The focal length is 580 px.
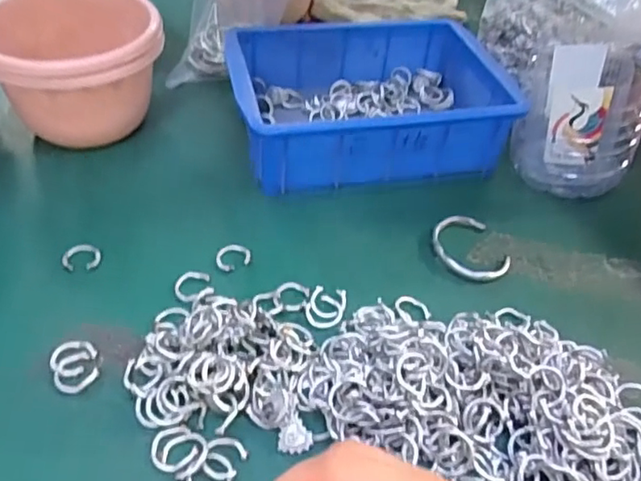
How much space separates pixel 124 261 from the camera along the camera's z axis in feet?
1.401

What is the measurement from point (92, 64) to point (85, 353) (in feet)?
0.754

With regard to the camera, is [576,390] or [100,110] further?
[100,110]

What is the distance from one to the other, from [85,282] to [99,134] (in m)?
0.152

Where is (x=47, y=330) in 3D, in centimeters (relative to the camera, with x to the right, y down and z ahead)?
(-17.8, 5.9, 37.8)

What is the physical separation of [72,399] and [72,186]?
20.4 cm

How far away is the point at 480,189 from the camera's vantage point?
519 millimetres

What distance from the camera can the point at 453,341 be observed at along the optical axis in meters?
0.358

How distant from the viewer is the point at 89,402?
34.5 cm

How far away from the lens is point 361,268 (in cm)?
43.8

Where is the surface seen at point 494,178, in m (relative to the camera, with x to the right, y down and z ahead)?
(0.160, -0.057, 0.531)

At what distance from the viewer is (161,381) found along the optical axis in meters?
0.349

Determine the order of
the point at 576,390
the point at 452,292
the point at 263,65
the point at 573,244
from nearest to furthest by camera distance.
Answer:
1. the point at 576,390
2. the point at 452,292
3. the point at 573,244
4. the point at 263,65

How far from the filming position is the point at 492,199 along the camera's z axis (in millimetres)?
508

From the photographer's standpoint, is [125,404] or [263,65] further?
[263,65]

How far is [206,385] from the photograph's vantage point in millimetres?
334

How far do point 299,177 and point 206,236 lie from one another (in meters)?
0.093

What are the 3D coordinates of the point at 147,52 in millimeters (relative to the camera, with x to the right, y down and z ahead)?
(-145, -157, 482)

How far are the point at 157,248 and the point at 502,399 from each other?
10.45 inches

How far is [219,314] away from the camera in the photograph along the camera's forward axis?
0.363 m

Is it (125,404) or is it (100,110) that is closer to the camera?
(125,404)

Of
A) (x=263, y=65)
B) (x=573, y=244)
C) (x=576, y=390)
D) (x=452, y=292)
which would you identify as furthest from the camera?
(x=263, y=65)

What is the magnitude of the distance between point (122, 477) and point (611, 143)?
0.447 meters
